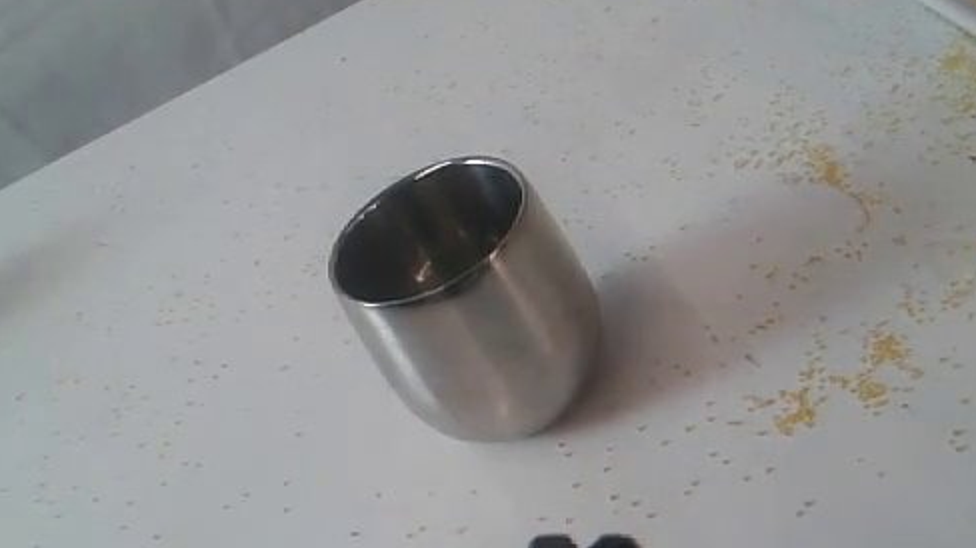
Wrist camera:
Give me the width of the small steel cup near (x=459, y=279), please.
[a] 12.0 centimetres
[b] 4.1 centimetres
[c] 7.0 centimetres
[c] 7.0 centimetres
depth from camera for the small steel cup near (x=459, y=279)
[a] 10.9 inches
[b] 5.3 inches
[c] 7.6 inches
[a] 10.9 inches
